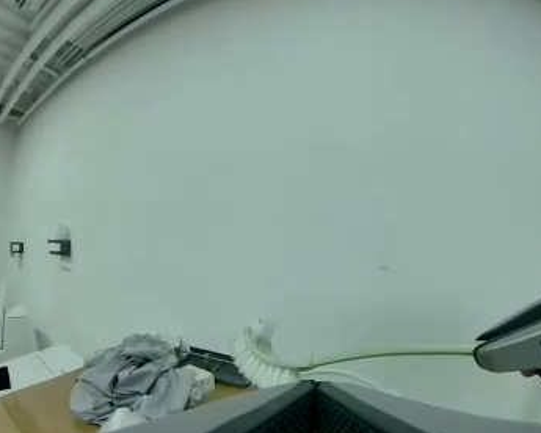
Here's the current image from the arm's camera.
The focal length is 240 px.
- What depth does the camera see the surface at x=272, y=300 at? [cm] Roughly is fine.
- Estimated at 68 centimetres.
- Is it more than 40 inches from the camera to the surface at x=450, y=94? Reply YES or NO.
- NO
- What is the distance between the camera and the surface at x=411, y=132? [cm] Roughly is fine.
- Somewhere near 63 centimetres.
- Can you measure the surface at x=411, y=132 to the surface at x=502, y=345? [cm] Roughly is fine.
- approx 67 centimetres
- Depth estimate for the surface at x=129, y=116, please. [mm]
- Roughly 1124 millimetres.
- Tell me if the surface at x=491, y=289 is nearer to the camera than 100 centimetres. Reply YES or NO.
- YES
